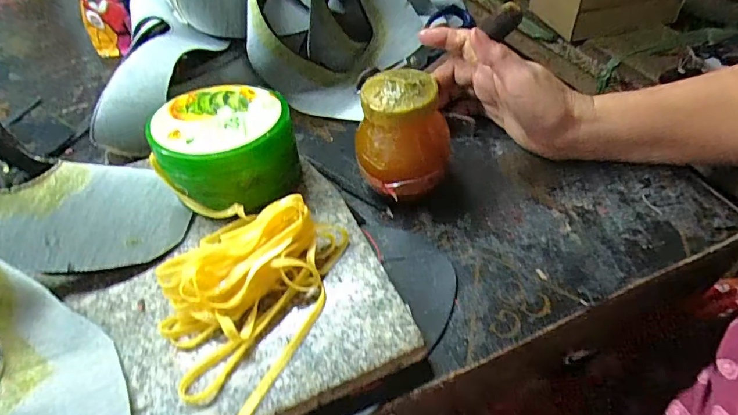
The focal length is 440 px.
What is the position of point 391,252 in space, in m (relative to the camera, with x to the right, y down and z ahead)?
(0.017, 0.033, 0.323)

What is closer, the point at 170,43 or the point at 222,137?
the point at 222,137

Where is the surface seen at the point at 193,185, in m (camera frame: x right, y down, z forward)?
(-0.124, -0.015, 0.311)

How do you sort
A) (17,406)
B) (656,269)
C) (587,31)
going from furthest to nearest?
(587,31)
(656,269)
(17,406)

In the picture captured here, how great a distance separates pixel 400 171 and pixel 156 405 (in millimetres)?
213

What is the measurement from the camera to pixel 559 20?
47.08 inches

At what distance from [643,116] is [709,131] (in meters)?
0.045

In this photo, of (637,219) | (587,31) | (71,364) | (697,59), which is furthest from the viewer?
(587,31)

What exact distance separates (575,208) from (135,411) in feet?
1.051

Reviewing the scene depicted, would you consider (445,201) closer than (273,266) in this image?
No

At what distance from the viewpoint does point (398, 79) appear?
1.013 feet

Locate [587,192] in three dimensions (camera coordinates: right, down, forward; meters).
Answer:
(0.171, -0.012, 0.343)

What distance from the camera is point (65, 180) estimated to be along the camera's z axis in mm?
313

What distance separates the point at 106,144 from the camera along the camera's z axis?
41.6cm

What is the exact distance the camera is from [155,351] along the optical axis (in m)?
0.268

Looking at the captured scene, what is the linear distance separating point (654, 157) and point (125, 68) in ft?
1.460

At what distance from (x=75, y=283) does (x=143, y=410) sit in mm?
122

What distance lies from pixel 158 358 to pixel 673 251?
1.121ft

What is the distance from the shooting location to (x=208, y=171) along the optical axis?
302 mm

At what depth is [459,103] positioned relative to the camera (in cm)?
40.8

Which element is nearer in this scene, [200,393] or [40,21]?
[200,393]

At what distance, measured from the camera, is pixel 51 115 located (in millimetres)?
516

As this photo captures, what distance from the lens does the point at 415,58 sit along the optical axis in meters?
0.445
